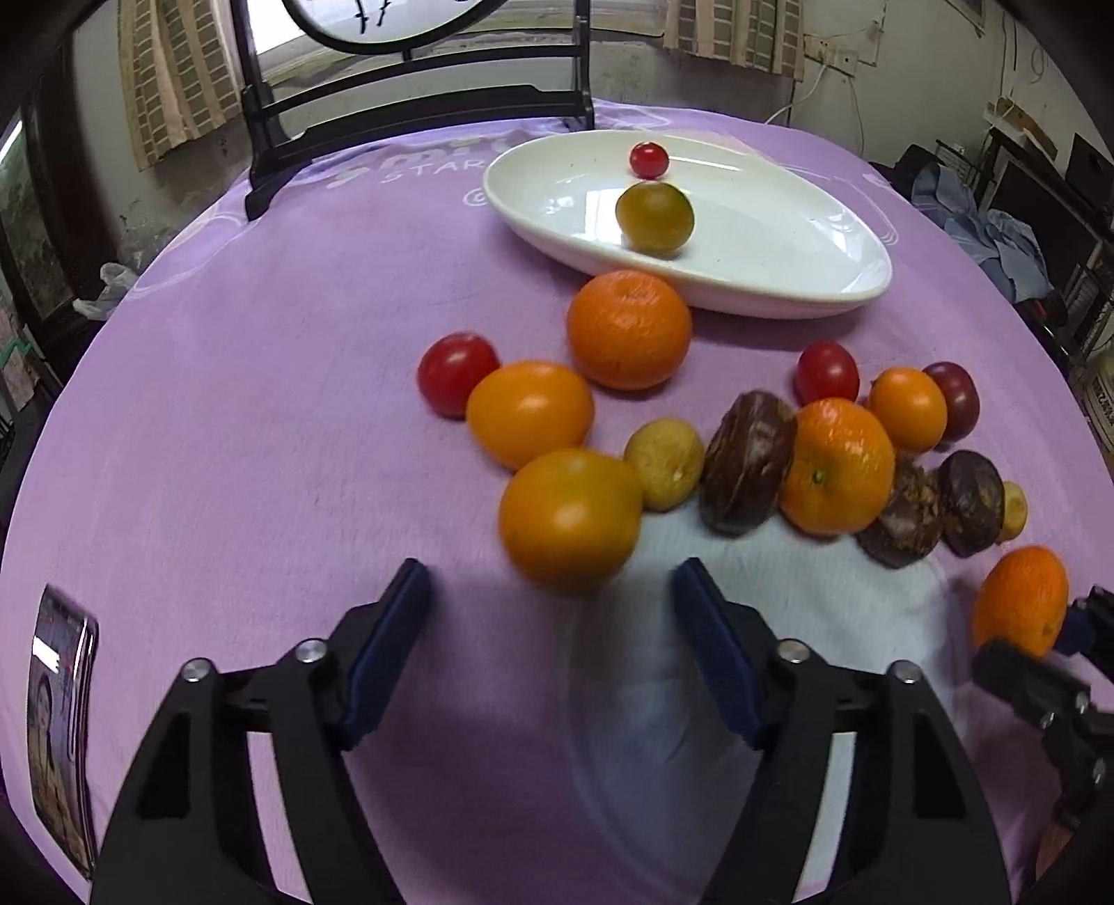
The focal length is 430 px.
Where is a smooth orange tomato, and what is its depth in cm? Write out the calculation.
Pixel: (528, 410)
Edges: (472, 432), (589, 388)
Span in pixels = sqrt((589 - 472)^2 + (432 - 388)^2) = 125 px
Physical span: about 3.7 cm
Depth = focal length * physical span / span in pixels = 430 * 3.7 / 125 = 12.7 cm
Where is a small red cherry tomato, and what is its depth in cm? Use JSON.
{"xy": [647, 158], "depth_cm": 25.6}
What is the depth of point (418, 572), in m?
0.108
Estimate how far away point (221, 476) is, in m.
0.139
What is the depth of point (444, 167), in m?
0.283
